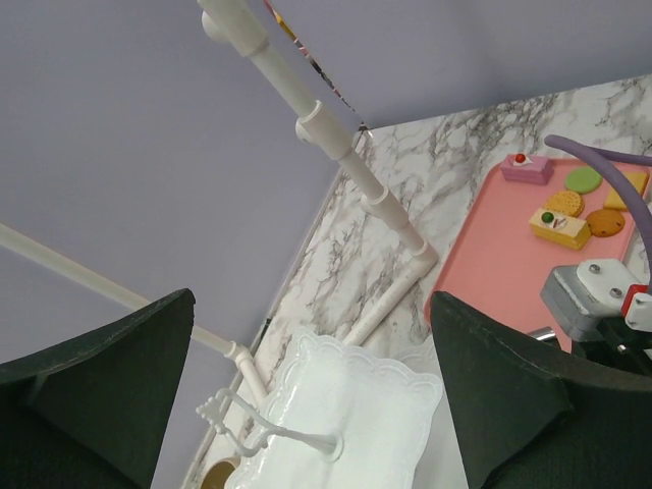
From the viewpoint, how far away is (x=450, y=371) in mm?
125

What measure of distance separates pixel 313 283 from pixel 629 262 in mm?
512

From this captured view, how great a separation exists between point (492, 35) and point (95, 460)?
79.1 cm

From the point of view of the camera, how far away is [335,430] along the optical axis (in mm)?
267

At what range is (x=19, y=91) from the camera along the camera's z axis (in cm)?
54.2

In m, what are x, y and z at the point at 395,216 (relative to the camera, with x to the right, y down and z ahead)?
(0.092, -0.046, 0.554)

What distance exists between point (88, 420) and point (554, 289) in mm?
245

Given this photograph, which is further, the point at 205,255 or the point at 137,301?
the point at 205,255

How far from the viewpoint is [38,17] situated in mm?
552

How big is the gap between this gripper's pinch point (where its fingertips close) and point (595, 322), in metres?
0.167

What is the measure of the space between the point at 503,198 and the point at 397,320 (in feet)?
0.832

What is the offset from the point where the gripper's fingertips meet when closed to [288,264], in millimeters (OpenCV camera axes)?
(-82, 14, 723)

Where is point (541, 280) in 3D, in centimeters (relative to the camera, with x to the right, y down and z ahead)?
(27.7, 4.1, 51.9)

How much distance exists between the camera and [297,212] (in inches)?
34.81

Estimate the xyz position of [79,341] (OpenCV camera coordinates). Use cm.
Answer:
(-6.0, 2.2, 9.4)

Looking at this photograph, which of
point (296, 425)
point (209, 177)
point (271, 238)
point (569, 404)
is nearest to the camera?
point (569, 404)

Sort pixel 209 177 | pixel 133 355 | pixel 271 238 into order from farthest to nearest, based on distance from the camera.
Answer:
pixel 271 238, pixel 209 177, pixel 133 355

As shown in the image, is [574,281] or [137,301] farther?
[137,301]

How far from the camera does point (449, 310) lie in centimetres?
12.7

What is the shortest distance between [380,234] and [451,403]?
25.12 inches

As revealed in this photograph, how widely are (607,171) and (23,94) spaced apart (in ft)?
2.243

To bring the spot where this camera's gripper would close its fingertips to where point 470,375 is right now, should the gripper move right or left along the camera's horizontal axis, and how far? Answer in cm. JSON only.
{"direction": "right", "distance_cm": 4.5}

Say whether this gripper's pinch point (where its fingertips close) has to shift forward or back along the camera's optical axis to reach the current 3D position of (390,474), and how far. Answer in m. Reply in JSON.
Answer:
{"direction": "forward", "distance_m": 0.088}

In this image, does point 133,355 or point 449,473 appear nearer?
point 133,355

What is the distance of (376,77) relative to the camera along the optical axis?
87.3cm

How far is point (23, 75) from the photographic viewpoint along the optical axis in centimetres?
54.5

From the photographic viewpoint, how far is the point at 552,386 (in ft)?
0.226
